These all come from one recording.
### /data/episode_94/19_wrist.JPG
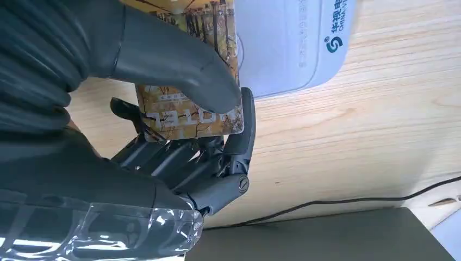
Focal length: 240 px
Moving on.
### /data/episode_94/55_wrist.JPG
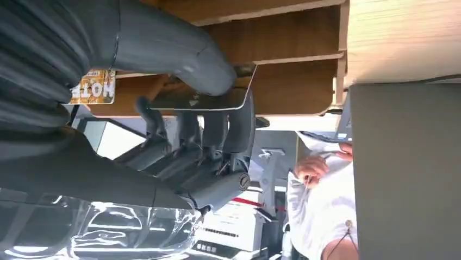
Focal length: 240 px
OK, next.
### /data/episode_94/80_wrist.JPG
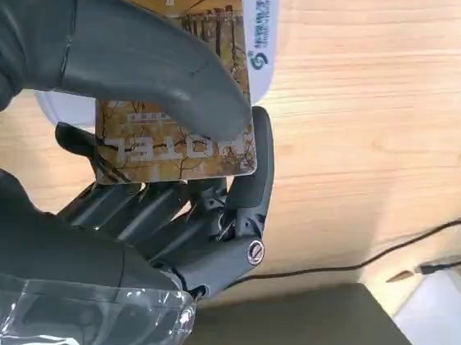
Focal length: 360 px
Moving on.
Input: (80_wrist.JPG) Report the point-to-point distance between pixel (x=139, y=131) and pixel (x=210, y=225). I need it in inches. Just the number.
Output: 1.7
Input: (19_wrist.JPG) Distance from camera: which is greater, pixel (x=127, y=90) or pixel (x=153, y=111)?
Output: pixel (x=127, y=90)
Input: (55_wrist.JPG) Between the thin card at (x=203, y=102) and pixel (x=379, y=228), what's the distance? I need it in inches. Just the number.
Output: 7.4
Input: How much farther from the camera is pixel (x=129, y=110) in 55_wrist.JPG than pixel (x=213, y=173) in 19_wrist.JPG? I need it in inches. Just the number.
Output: 2.0
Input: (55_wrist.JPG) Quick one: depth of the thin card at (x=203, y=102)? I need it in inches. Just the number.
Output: 5.0
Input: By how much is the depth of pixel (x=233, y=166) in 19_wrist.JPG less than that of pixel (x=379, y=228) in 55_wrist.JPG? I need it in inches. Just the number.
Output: 2.7
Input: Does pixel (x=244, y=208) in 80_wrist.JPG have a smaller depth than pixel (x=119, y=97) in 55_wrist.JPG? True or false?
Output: true
